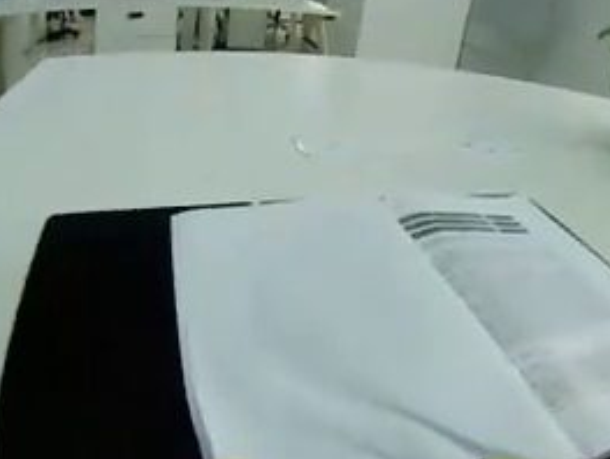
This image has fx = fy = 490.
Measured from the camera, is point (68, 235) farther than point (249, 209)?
no
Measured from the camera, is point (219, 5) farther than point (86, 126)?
yes
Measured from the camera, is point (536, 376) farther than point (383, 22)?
no
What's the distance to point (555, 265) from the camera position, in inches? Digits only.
15
